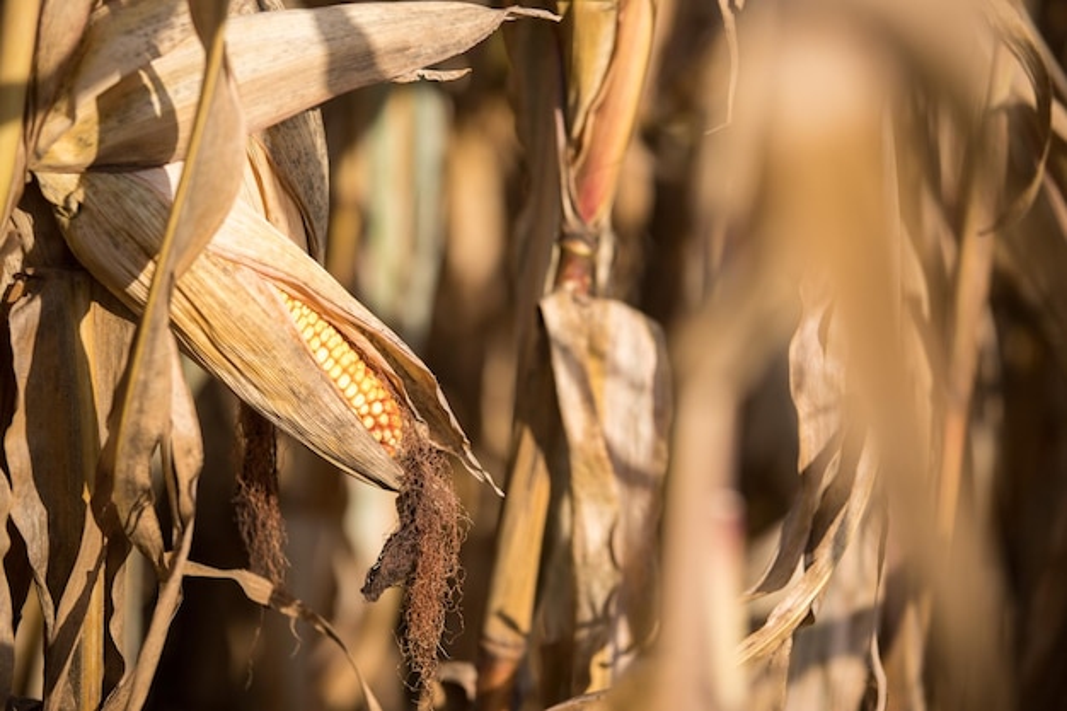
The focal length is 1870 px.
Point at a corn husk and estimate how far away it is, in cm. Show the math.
Location: (253, 317)
Edges: (41, 174), (488, 478)
Apparent size = √((488 − 41)² + (478 − 174)²) = 541 px
Actual size ≈ 23.4 cm
Depth = focal length × actual size / apparent size = 1870 × 23.4 / 541 = 80.9 cm
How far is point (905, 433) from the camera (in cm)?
47.1
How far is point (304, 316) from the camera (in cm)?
82.4
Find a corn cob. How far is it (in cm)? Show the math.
Location: (350, 374)
Edges: (280, 290), (399, 445)
Apparent size = √((399 − 280)² + (445 − 290)²) = 195 px
Actual size ≈ 8.7 cm
Depth = focal length × actual size / apparent size = 1870 × 8.7 / 195 = 83.4 cm
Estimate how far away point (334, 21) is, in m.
0.81
